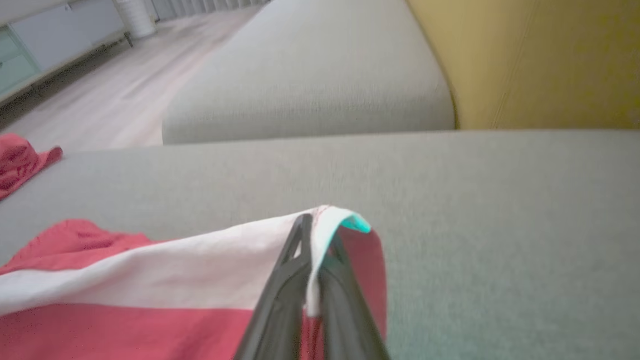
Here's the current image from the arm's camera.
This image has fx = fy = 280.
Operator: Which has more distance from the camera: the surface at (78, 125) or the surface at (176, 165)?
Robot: The surface at (78, 125) sits farther back.
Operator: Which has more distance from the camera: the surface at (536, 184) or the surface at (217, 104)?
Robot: The surface at (217, 104) sits farther back.
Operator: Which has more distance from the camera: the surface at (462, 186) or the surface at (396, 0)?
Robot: The surface at (396, 0) sits farther back.
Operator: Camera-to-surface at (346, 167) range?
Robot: Somewhere near 10.6 inches.
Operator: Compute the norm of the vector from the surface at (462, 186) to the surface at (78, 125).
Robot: That's roughly 74.5 inches.
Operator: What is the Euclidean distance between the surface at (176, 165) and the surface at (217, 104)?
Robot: About 9.0 inches apart.
